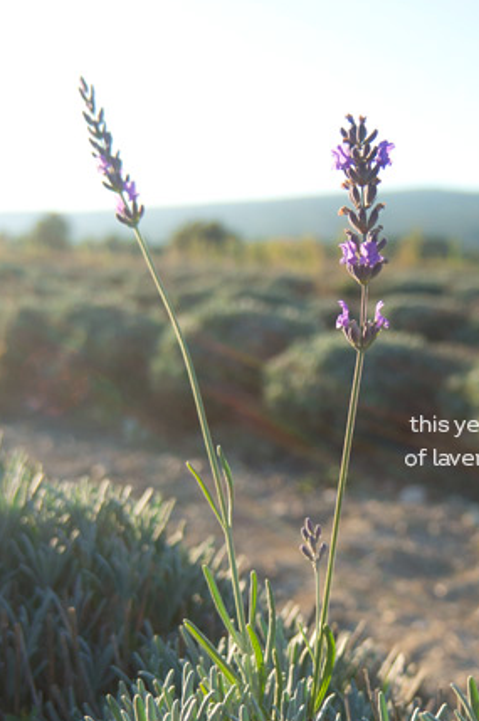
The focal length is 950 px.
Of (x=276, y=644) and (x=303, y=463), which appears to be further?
(x=303, y=463)

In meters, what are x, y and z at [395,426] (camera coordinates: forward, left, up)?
(7.03, -1.16, -0.49)

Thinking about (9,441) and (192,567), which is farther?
(9,441)

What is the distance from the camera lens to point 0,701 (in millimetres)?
1969

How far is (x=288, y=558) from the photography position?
5.07 metres

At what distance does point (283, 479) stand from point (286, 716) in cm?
532

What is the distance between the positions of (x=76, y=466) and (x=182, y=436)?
4.20 ft

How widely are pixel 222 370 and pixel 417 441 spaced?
6.73 feet

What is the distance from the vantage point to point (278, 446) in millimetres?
7359

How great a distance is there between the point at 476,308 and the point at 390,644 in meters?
8.38

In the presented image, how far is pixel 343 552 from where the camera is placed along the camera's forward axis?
5.18 m

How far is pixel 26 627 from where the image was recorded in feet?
6.69

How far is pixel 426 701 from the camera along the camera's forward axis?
215 cm

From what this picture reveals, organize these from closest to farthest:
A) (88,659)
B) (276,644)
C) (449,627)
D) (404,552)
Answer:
(276,644) < (88,659) < (449,627) < (404,552)

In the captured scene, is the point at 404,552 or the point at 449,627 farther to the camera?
the point at 404,552

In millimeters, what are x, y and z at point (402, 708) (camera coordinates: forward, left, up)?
(1821, -322, -687)

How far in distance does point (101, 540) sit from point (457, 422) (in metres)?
4.81

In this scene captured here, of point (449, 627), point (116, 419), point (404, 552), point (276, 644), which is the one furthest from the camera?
point (116, 419)

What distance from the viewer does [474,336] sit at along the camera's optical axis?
33.6 ft

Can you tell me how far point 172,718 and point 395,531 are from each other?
431 cm

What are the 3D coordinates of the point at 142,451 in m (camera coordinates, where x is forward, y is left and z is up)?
(7.38, 0.76, -0.71)

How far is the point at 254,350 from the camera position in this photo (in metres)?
8.42

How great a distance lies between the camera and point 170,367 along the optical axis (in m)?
7.94
